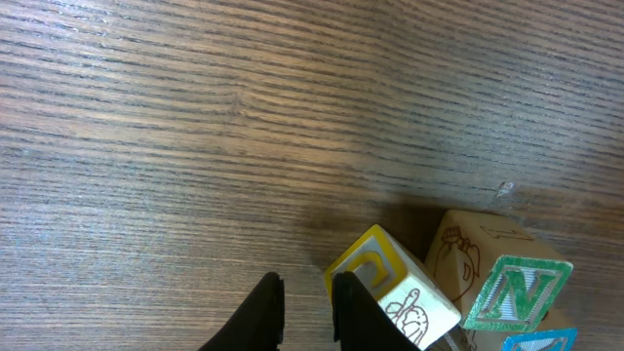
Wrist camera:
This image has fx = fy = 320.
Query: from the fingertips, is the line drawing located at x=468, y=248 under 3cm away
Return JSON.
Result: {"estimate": false}
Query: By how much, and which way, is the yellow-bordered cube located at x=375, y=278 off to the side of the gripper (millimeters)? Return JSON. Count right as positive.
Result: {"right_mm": 21}
